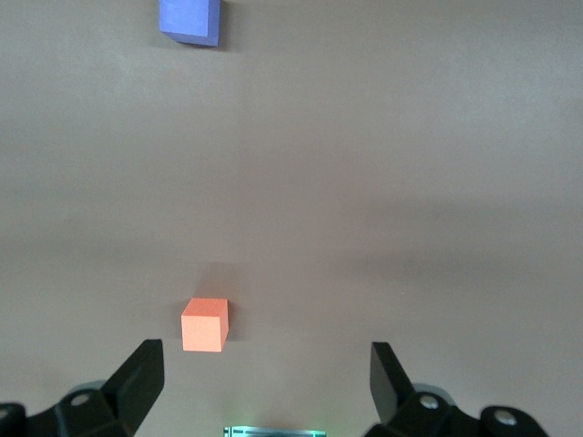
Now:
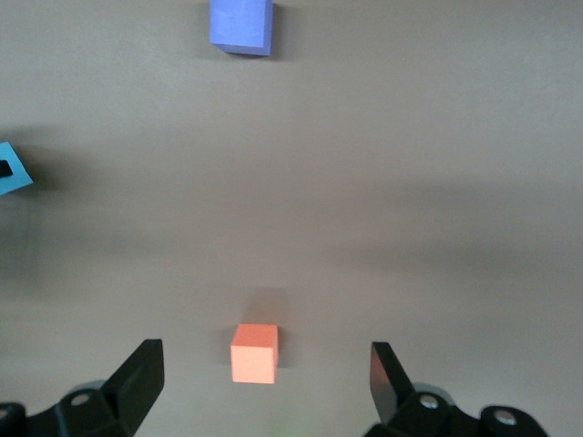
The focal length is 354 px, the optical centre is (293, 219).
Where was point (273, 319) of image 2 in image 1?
[224, 293]
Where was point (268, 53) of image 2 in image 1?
[215, 44]
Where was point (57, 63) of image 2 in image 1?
[15, 45]
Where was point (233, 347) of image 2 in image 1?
[184, 318]
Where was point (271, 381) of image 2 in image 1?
[220, 349]
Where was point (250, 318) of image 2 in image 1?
[202, 292]
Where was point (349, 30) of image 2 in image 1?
[289, 25]
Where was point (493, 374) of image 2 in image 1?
[426, 344]
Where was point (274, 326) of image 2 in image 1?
[225, 301]
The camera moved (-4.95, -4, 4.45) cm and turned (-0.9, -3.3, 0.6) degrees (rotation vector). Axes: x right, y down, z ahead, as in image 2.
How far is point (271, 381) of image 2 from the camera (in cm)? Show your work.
Match in image 1: (220, 349)
Lens distortion: small
With the camera's turn undone = (220, 349) rotated by (0.9, 3.3, -0.6) degrees = (243, 342)
Disparity in y = 342 - 381 = -39 px
Pixels from centre = 342 - 219 = 123 px
Depth = (focal length * move down - pixels from centre * move ahead) / disparity = (354 * (-4) - 123 * 4.45) / (-39) = (-1416 - 547.35) / (-39) = -1963.35 / (-39) = 50.3 cm
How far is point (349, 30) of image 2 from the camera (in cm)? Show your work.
Match in image 1: (289, 25)
Lens distortion: small
With the camera's turn undone = (289, 25) rotated by (0.9, 3.3, -0.6) degrees = (307, 17)
Disparity in x = 307 - 349 = -42 px
Pixels from centre = 307 - 293 = 14 px
Depth = (focal length * move right - pixels from centre * move ahead) / disparity = (354 * (-4.95) - 14 * 4.45) / (-42) = (-1752.3 - 62.3) / (-42) = -1814.6 / (-42) = 43.2 cm
